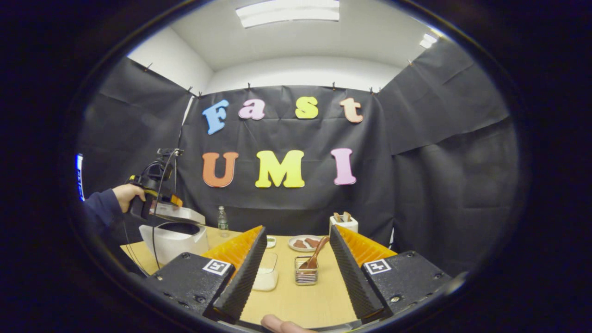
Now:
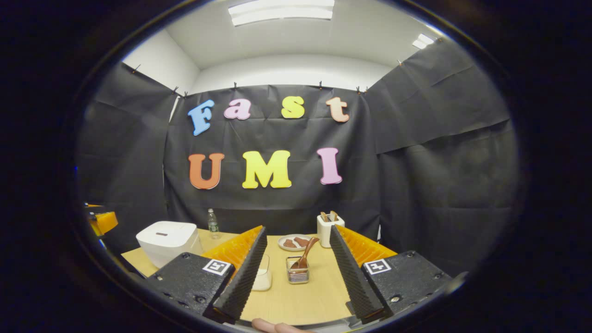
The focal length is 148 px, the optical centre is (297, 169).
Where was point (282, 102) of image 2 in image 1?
[296, 102]
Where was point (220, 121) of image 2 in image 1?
[235, 121]
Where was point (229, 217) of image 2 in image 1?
[240, 216]
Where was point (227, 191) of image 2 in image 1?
[240, 189]
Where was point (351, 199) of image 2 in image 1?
[366, 200]
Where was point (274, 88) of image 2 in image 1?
[287, 89]
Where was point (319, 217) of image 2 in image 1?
[332, 218]
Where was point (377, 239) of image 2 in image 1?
[390, 242]
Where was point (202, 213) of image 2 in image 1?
[213, 211]
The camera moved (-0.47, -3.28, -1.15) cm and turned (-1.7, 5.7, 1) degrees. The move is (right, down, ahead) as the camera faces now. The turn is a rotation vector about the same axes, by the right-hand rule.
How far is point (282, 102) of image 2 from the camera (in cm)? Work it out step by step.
Match in image 1: (296, 102)
Lens distortion: too large to triangulate
Depth by eye ≈ 117.8 cm
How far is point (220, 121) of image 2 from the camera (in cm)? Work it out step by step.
Match in image 1: (235, 121)
Lens distortion: too large to triangulate
Depth by eye ≈ 102.8 cm
